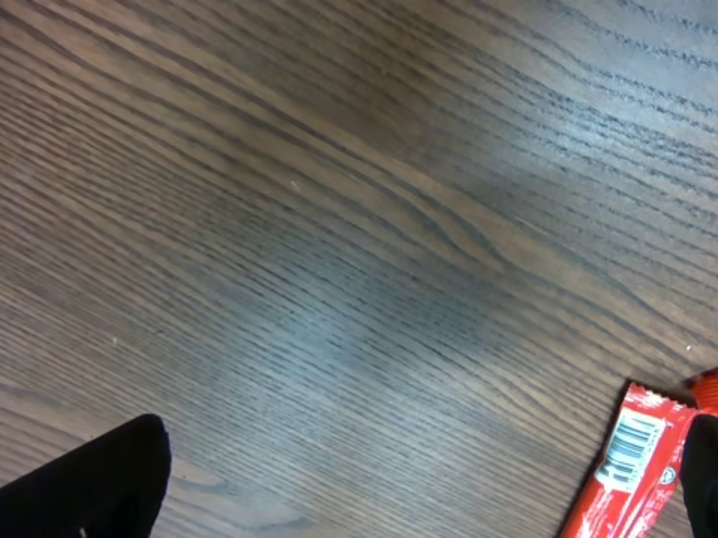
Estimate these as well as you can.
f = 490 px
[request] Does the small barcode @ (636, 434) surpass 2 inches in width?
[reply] No
